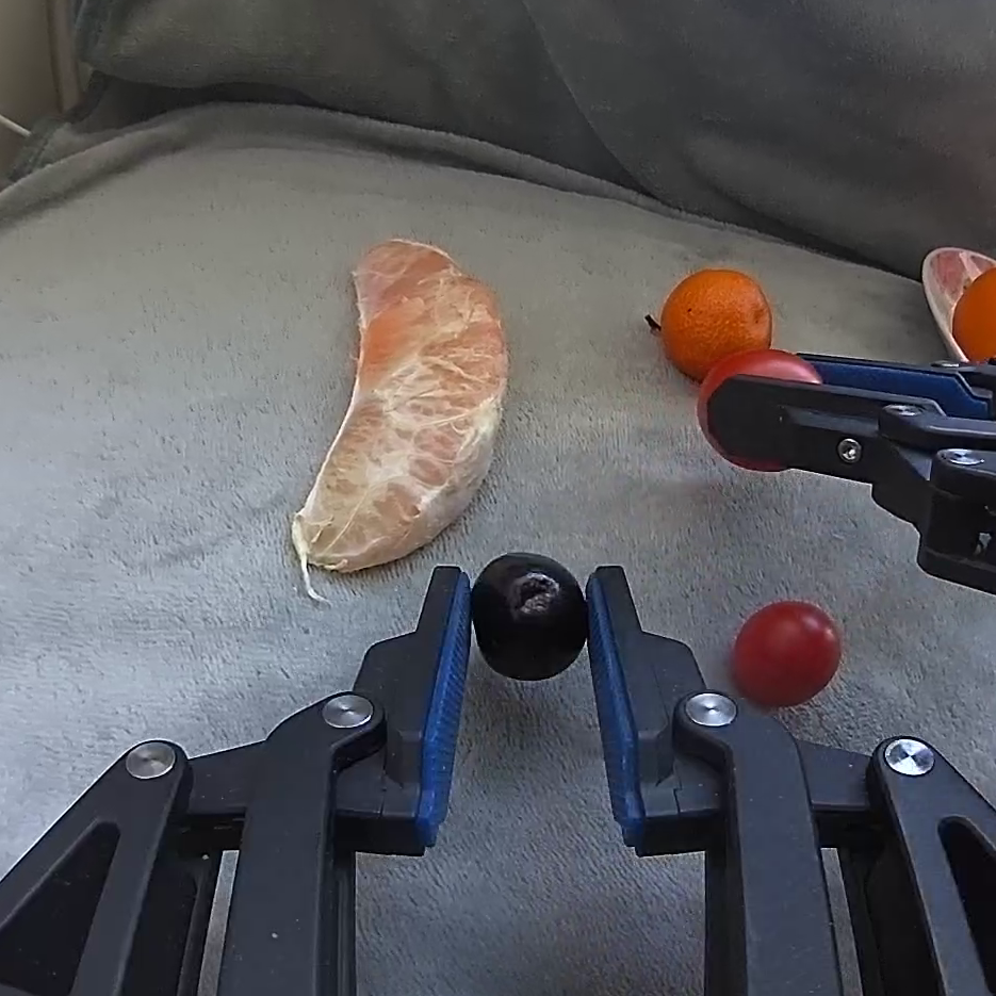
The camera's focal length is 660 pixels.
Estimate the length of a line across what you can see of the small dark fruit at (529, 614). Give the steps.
Physical size ≈ 2.5 cm
Opposite edges: (529, 553), (529, 681)
Size in the image = 681 − 553 = 128 px
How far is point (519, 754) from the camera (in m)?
0.12
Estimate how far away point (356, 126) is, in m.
0.25
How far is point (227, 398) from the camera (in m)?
0.16
